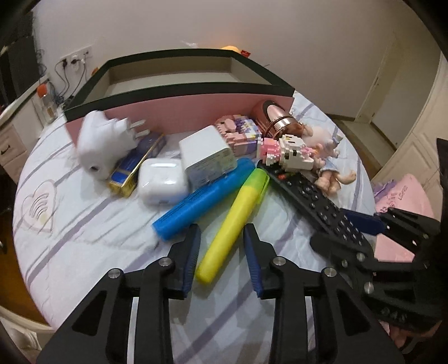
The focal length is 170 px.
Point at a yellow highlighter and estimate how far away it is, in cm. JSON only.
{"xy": [251, 193], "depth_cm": 12.7}
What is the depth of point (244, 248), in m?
0.12
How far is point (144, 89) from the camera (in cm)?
13.6
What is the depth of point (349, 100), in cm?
176.3
